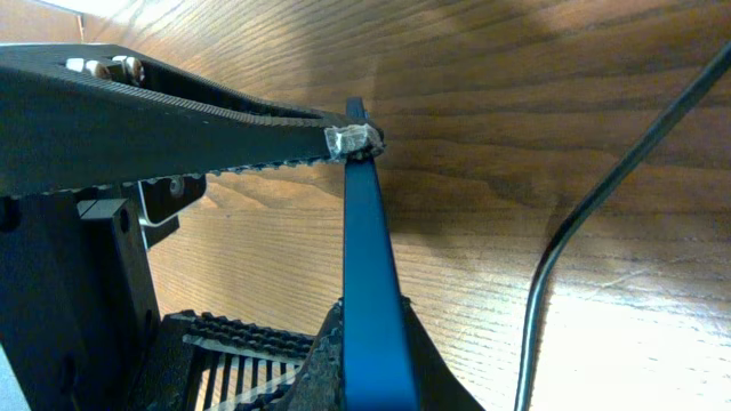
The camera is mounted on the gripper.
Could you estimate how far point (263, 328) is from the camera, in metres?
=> Somewhere near 0.142 metres.
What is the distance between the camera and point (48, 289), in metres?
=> Somewhere near 0.081 metres.
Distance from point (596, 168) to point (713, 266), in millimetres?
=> It comes to 42 millimetres.
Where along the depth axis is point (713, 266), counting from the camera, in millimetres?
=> Depth: 106 millimetres.
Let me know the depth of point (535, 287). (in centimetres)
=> It's 13.9 centimetres away.
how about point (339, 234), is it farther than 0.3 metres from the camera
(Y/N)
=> N
